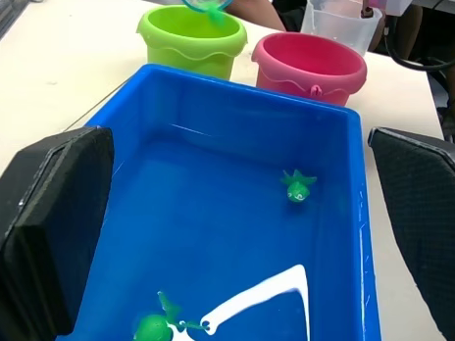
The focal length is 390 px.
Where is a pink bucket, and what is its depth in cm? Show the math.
Location: (328, 77)
Opposite edges: (253, 54), (364, 78)
Apparent size = sqrt((364 - 253)^2 + (78 - 54)^2) = 114 px
Physical size: about 10.5 cm
Distance from the camera = focal length * physical size / apparent size = 390 * 10.5 / 114 = 35.9 cm
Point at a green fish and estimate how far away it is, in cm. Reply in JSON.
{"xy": [297, 183], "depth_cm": 32.2}
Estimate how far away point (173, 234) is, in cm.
27.6
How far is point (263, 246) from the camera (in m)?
0.277
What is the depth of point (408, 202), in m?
0.081
